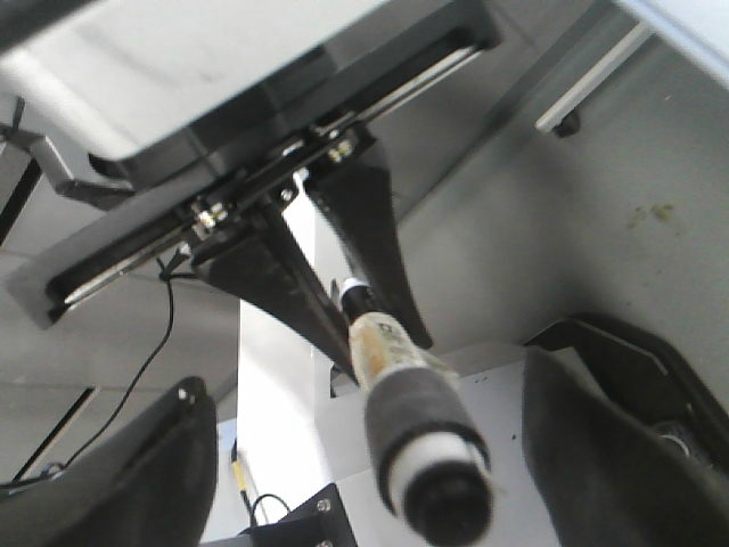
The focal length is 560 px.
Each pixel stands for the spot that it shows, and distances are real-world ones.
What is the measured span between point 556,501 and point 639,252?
0.949 m

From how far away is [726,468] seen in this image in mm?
690

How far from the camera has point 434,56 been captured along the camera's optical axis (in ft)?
0.539

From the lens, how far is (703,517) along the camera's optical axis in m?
0.063

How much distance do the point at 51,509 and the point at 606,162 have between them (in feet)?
3.531

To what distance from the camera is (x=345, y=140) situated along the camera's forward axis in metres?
0.158

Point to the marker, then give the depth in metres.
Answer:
[422,432], 0.103 metres

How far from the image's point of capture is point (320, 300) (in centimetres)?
17.1

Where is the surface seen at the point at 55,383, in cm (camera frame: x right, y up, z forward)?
(-65.3, -26.3, 121.0)

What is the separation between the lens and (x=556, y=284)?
103.5cm

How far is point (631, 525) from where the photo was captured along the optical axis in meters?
0.073

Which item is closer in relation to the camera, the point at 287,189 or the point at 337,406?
the point at 287,189

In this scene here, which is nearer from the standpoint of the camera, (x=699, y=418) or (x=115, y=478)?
(x=115, y=478)

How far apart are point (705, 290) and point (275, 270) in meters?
0.895

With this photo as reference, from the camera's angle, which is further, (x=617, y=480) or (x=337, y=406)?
(x=337, y=406)

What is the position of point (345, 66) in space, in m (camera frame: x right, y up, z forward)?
(-0.004, 0.051, 0.150)

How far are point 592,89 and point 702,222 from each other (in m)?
0.317

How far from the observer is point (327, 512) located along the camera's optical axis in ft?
1.189
